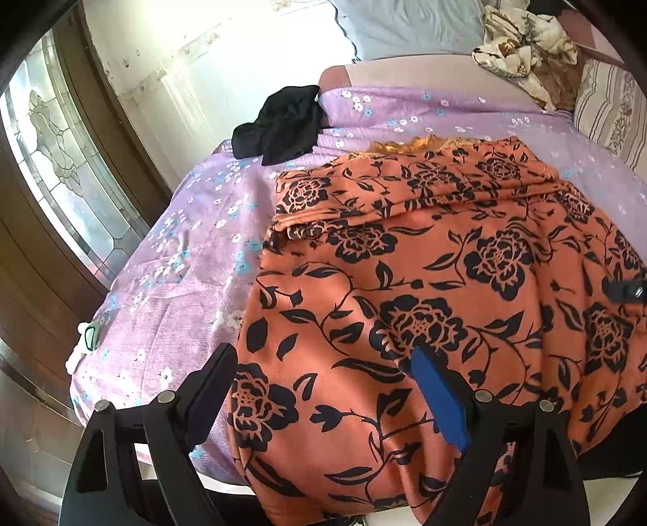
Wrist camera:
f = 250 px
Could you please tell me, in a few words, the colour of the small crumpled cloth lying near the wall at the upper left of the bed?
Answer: Plain black
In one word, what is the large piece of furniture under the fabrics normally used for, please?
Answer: Sleeping
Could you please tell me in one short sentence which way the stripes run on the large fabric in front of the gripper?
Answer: The large fabric has a floral pattern rather than stripes.
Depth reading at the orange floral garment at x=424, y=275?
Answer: about 19.7 centimetres
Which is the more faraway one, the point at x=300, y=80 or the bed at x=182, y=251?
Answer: the point at x=300, y=80
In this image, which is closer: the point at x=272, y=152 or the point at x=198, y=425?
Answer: the point at x=198, y=425
